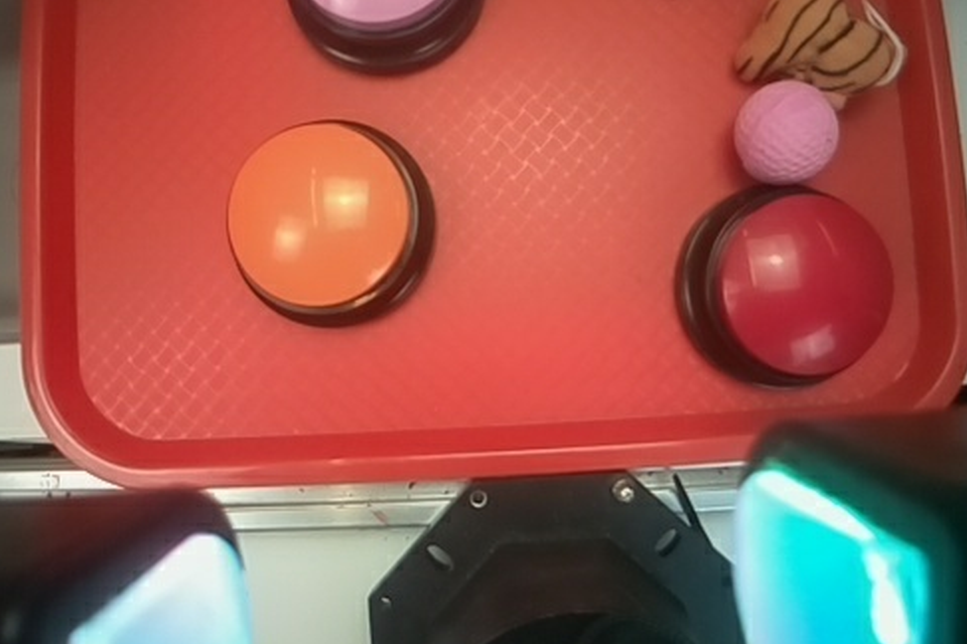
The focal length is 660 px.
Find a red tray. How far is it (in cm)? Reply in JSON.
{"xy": [552, 205], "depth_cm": 28.9}
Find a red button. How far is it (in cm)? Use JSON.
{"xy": [801, 279], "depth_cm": 25.2}
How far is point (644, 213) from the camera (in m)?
0.29
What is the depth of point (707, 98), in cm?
29.1
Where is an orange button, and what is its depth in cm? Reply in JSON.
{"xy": [322, 217], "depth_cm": 25.6}
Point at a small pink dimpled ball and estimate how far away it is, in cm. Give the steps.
Pixel: (787, 132)
Endpoints: (733, 132), (838, 132)
Apparent span = 838 - 733 = 105 px
True span ≈ 4.0 cm
Depth = focal length × true span / apparent span = 660 × 4.0 / 105 = 25.1 cm
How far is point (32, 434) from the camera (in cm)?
29.3
